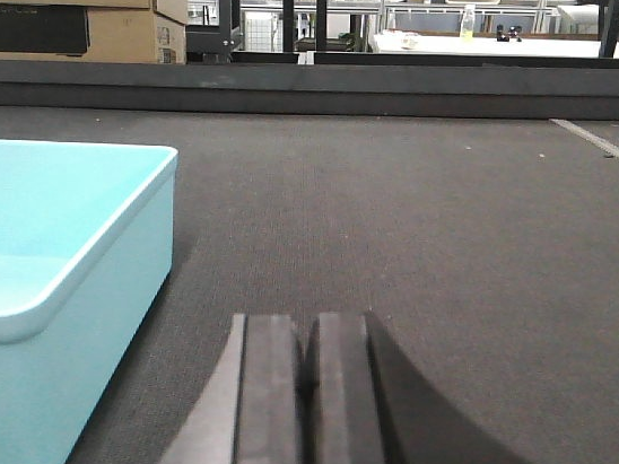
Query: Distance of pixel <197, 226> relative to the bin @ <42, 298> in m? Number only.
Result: 0.303
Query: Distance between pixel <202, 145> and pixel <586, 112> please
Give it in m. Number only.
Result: 0.632
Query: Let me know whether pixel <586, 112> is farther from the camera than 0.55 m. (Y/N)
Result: Y
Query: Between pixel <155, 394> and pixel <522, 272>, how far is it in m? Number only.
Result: 0.303
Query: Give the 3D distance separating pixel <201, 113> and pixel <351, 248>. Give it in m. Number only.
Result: 0.527
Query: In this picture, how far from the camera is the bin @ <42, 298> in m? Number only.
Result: 0.233
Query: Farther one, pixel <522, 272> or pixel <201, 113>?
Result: pixel <201, 113>
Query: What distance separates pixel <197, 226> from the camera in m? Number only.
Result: 0.534
